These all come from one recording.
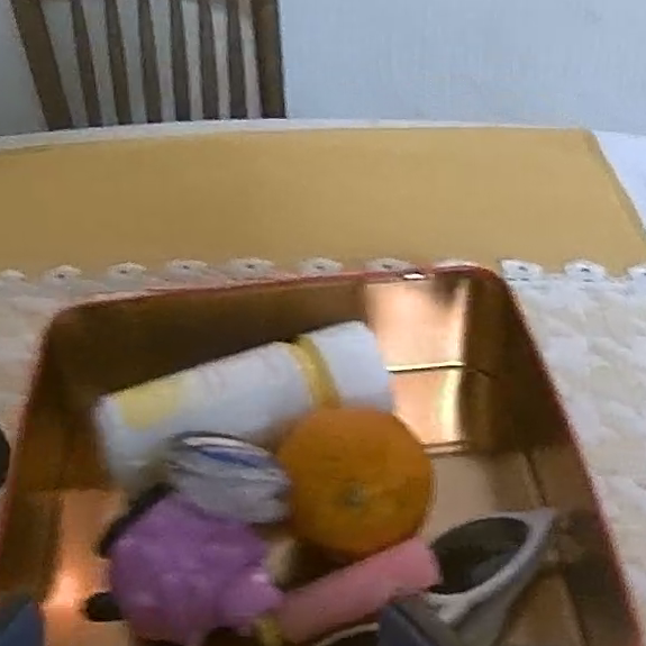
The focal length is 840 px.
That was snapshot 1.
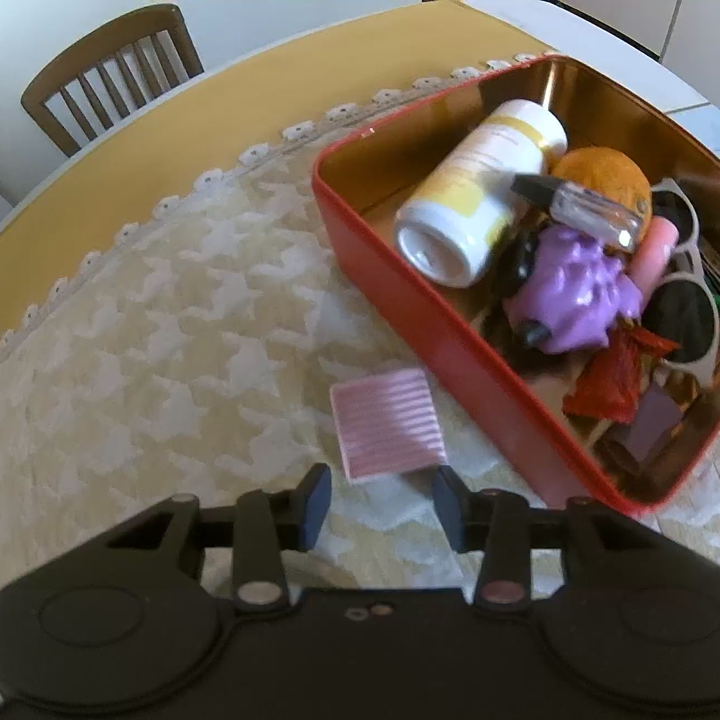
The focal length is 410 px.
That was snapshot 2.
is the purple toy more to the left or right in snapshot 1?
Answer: Left.
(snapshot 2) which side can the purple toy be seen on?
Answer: Right.
